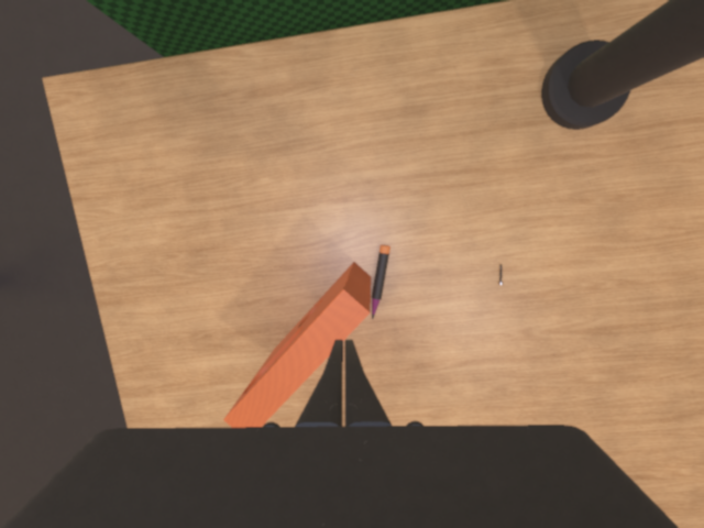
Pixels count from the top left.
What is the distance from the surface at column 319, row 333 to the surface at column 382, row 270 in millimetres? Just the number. 158
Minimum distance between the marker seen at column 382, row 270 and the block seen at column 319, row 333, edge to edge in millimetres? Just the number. 4
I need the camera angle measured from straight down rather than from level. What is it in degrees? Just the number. 10
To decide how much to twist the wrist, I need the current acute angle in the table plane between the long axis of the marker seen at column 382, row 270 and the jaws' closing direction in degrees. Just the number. 81
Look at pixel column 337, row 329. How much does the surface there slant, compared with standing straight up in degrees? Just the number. 90
